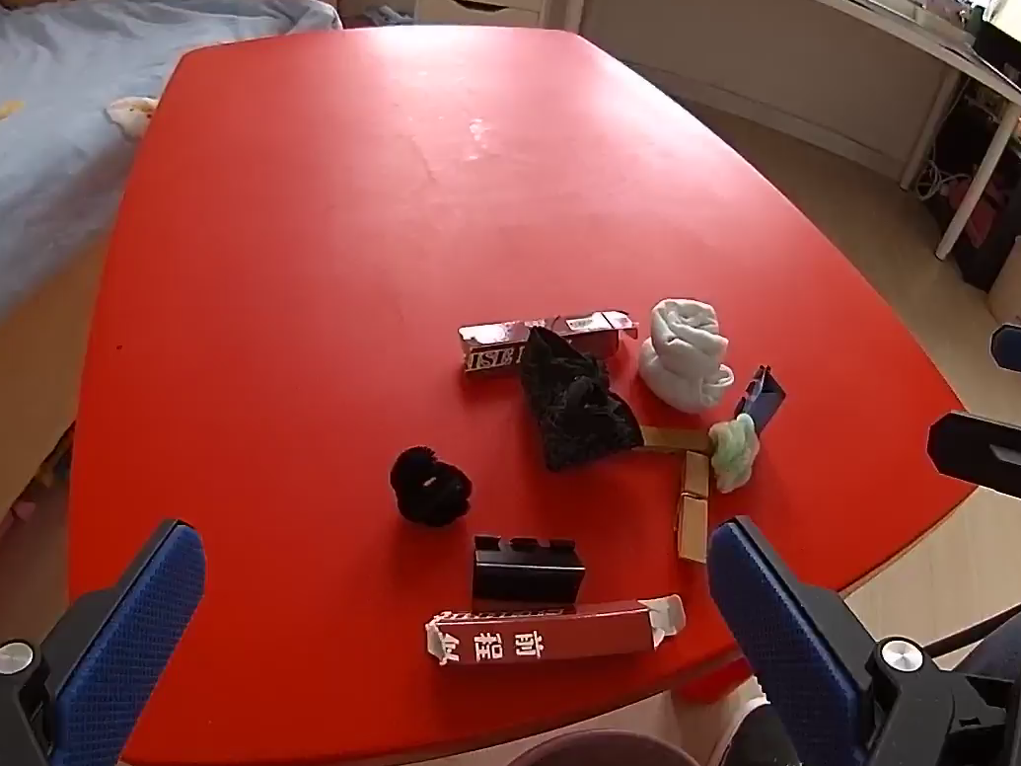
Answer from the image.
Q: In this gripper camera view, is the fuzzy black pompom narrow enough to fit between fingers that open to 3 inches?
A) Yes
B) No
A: A)
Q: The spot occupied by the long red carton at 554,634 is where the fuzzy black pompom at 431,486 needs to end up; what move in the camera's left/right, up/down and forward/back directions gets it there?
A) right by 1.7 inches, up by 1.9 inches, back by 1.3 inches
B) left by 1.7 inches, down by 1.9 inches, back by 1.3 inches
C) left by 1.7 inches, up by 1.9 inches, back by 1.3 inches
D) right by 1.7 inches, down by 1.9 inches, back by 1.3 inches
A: D)
